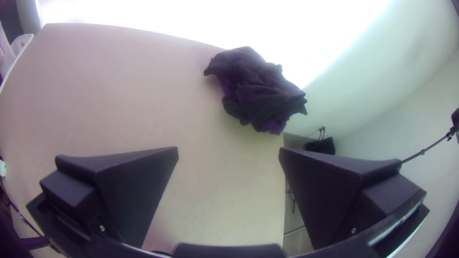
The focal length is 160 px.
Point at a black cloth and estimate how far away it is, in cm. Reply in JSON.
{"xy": [263, 99], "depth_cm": 37.4}
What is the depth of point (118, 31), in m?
0.45
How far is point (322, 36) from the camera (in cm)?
58.3
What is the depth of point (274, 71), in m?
0.46
